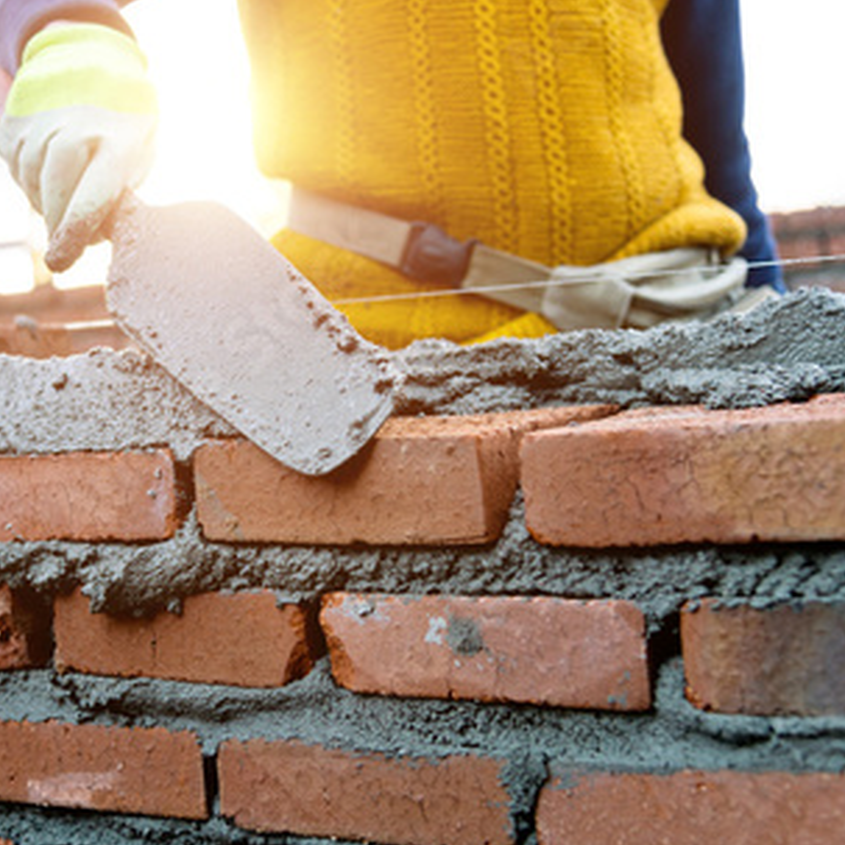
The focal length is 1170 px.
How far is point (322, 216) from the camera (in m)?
1.042
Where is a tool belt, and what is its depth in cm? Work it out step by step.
Position in the image: (539, 283)
Edge pixels: (294, 227), (757, 305)
Apparent size = √((757 - 294)² + (305 - 227)²) = 470 px
True size ≈ 40.4 cm
Depth = focal length × true size / apparent size = 1170 × 40.4 / 470 = 100.6 cm
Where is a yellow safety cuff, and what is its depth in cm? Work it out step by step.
Position in the image: (82, 71)
Edge pixels: (15, 76), (143, 71)
Apparent size = √((143 - 15)² + (76 - 71)²) = 128 px
True size ≈ 9.3 cm
Depth = focal length × true size / apparent size = 1170 × 9.3 / 128 = 85.0 cm
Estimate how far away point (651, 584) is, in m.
0.653
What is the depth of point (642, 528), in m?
0.645
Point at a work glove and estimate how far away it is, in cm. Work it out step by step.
Position in the image: (79, 132)
Edge pixels: (65, 269), (87, 23)
Apparent size = √((87 - 65)² + (269 - 23)²) = 247 px
True size ≈ 17.5 cm
Depth = focal length × true size / apparent size = 1170 × 17.5 / 247 = 82.9 cm
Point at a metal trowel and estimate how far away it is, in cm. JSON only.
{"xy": [241, 324], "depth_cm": 72.9}
